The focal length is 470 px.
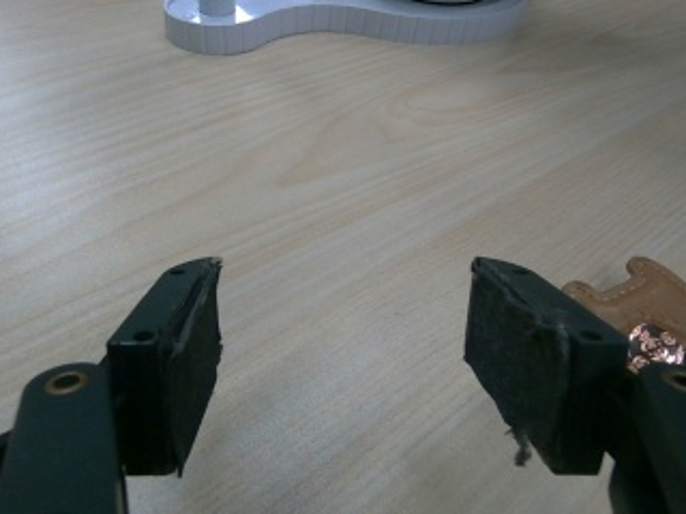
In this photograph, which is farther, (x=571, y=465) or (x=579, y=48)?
(x=579, y=48)

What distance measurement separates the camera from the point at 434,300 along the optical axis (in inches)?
5.92

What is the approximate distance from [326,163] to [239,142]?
0.039 m

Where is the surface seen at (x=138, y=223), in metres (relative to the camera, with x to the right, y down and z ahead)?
(-0.071, -0.012, 0.156)

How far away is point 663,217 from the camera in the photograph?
0.194 meters

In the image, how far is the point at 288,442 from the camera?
114 millimetres

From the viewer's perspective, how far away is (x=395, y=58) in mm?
263

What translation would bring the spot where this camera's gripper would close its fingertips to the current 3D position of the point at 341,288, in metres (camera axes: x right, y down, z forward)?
(-0.001, 0.002, 0.035)

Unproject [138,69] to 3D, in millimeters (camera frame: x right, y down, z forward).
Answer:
(-103, -94, 225)

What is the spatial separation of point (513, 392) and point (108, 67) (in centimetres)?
23.6

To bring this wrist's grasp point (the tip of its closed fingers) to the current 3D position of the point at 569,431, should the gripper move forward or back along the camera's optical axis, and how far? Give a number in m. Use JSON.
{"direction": "back", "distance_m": 0.042}

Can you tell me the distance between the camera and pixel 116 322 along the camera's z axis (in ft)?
0.423

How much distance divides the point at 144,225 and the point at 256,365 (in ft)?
0.220

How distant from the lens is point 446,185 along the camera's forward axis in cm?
19.1

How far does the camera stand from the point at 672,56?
305 millimetres

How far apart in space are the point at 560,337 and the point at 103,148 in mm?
178

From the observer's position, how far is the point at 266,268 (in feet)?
0.492

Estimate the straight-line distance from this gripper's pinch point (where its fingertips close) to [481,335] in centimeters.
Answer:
3.4

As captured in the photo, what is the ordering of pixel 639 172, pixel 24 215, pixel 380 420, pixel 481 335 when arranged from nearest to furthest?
pixel 481 335
pixel 380 420
pixel 24 215
pixel 639 172

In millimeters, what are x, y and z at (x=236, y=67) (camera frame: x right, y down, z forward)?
(-55, -98, 237)

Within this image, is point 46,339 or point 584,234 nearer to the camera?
point 46,339

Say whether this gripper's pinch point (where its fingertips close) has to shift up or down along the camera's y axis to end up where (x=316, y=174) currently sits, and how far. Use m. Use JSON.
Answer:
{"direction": "up", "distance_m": 0.040}

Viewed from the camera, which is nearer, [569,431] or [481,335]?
[569,431]

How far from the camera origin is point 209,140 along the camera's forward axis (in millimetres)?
193

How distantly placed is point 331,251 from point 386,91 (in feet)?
0.383

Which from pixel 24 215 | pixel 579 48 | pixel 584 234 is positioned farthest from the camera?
pixel 579 48

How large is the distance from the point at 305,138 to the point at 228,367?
114mm
